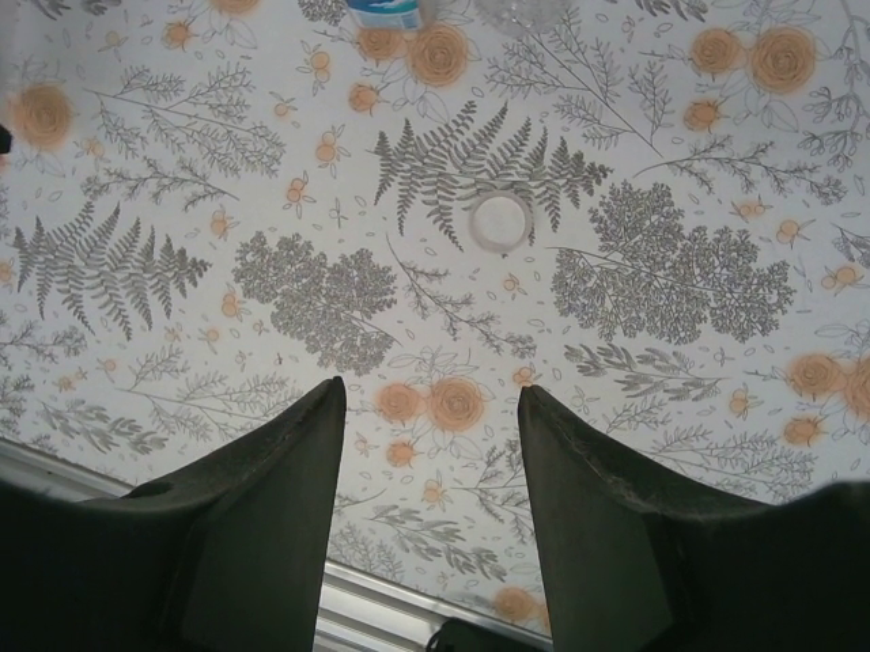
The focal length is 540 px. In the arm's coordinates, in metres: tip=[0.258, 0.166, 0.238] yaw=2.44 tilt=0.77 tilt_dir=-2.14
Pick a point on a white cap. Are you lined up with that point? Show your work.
White cap: at (499, 220)
Spot straight below the gripper: (476, 316)
Gap right in the picture: about 0.015 m
Gap up in the picture: about 0.065 m
Picture right, in the arm's axes = (cos(yaw), sin(yaw)) = (cos(2.44), sin(2.44)) = (-0.764, 0.645)
Picture up, in the arm's axes = (-sin(yaw), cos(yaw)) = (-0.645, -0.764)
Move = gap right * picture right + gap up * picture up = 0.015 * (-0.764, 0.645) + 0.065 * (-0.645, -0.764) = (-0.053, -0.040) m
Target = tip + move = (0.258, 0.166) + (-0.053, -0.040) = (0.205, 0.126) m
Length of the move = sqrt((-0.053)^2 + (-0.040)^2) = 0.066 m
Lined up (within 0.02 m)? 0.066 >= 0.02, so no
